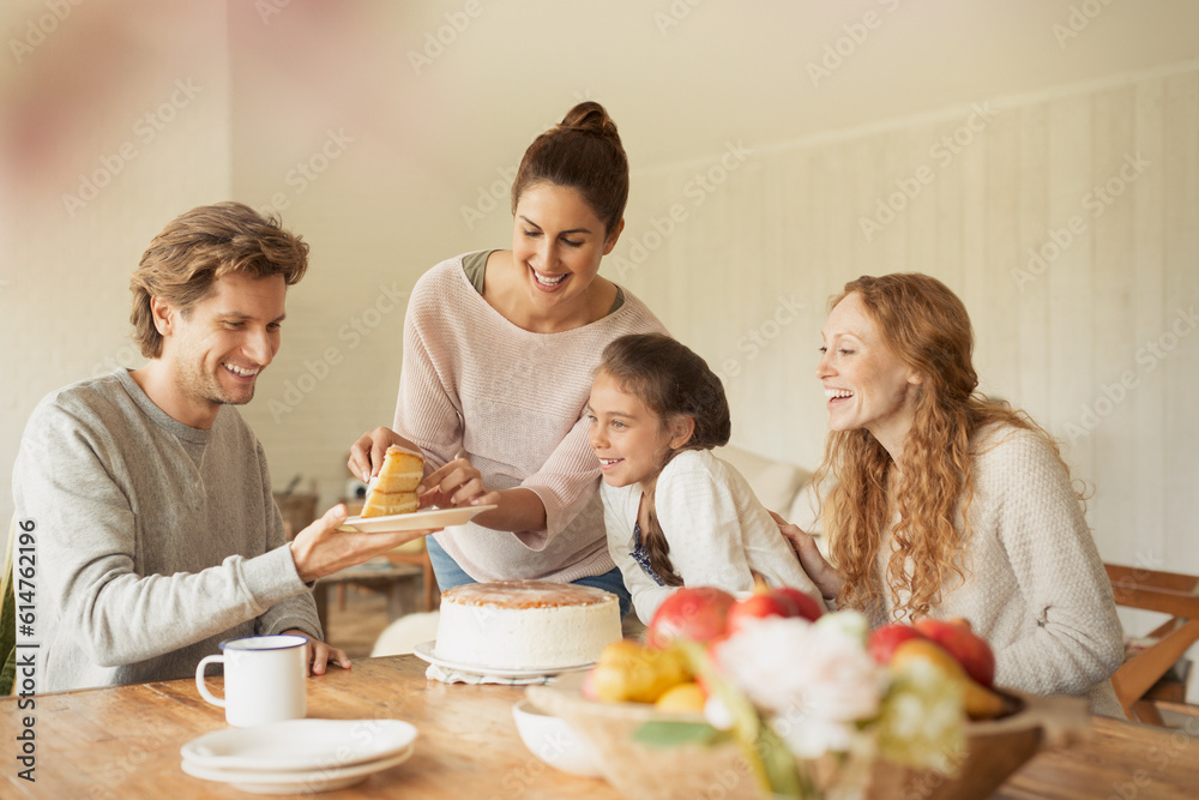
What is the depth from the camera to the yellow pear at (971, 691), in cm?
79.8
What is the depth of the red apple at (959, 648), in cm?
87.1
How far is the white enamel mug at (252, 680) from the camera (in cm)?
134.7
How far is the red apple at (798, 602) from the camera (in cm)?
95.8
